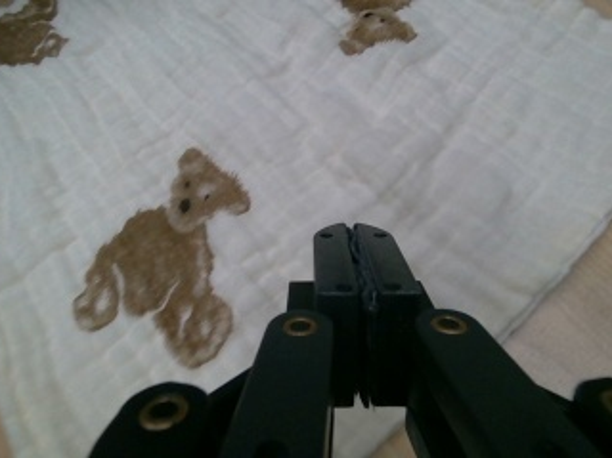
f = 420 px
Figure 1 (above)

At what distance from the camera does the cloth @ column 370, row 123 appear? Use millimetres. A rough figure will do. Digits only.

169

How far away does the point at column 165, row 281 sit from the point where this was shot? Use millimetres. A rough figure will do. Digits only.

146

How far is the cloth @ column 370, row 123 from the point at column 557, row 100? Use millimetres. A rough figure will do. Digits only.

76

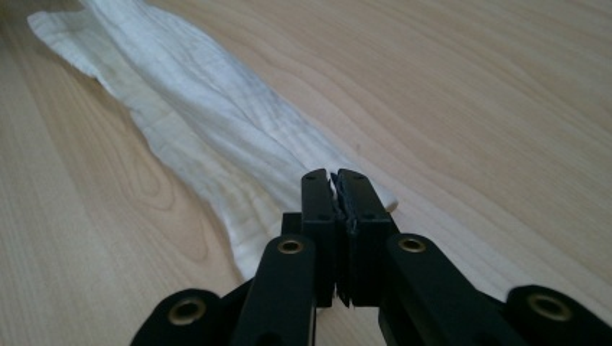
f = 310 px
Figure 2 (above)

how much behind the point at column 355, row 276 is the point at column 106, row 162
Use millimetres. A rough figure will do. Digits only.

110

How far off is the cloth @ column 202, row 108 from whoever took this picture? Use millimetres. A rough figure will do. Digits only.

186

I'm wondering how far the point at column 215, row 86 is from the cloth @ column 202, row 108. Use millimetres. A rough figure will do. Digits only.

24

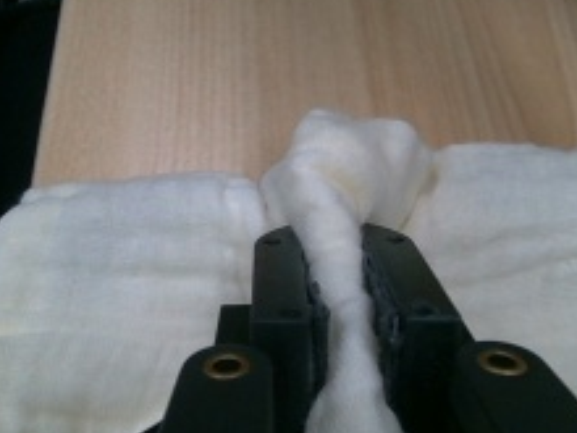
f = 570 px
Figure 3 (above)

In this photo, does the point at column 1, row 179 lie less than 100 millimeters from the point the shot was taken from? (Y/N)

N.

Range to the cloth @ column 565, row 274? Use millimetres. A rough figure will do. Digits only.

108

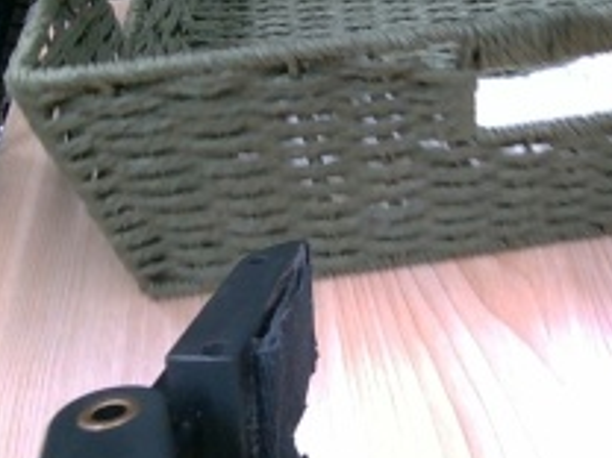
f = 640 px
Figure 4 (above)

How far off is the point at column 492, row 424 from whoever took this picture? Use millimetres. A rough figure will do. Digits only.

235

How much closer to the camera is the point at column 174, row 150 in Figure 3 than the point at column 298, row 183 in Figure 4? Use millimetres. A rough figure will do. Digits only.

113

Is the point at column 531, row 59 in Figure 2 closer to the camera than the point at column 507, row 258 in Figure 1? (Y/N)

N.

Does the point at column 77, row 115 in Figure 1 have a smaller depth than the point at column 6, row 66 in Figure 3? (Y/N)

Y.

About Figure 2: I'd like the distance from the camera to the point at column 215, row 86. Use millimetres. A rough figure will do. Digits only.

201

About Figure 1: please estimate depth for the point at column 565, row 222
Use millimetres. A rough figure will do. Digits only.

140

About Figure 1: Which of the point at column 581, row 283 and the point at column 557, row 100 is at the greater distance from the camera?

point at column 557, row 100

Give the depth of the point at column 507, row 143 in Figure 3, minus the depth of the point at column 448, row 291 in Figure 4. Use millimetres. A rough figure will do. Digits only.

-146

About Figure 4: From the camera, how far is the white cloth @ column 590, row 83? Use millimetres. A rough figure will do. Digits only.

334

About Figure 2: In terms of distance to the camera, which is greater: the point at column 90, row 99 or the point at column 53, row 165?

point at column 90, row 99

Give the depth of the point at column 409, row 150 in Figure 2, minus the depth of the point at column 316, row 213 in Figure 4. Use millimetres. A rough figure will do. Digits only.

-79

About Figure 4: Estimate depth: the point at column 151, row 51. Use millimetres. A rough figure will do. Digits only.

339

